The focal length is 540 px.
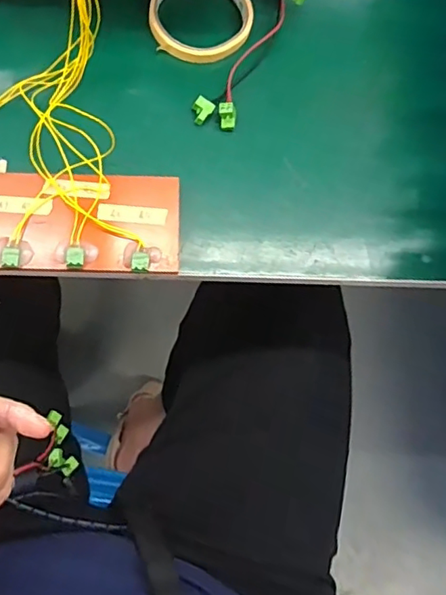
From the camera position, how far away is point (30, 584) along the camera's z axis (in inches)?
15.63

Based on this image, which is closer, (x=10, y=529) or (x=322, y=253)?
(x=322, y=253)

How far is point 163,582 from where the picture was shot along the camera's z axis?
44.2 centimetres

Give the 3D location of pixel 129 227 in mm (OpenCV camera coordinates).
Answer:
(-68, -51, 389)

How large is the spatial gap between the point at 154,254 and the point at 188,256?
0.026m

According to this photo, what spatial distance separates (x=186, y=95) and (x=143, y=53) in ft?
0.171

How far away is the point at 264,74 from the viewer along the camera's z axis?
44.0 cm

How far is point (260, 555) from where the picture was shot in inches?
21.55

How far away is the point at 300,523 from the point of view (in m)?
0.568

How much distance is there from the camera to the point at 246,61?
0.434 metres

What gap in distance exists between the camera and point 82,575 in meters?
0.424

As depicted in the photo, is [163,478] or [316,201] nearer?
[316,201]

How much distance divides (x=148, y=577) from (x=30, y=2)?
1.524 feet

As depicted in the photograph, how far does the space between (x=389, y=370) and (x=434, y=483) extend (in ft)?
0.688

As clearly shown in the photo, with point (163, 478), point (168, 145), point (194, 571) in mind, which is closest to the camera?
point (168, 145)

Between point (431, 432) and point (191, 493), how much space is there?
711mm

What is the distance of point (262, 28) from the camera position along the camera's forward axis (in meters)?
0.440

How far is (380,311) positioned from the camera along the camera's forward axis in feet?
3.592

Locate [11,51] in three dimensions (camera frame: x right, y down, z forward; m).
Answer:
(-0.179, -0.208, 0.413)

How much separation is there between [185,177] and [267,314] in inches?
11.88

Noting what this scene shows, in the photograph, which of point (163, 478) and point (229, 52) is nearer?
point (229, 52)

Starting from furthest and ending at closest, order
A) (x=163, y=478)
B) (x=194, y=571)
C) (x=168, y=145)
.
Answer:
(x=163, y=478) > (x=194, y=571) > (x=168, y=145)

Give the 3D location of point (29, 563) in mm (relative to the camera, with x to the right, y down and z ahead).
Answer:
(-147, 194, 437)
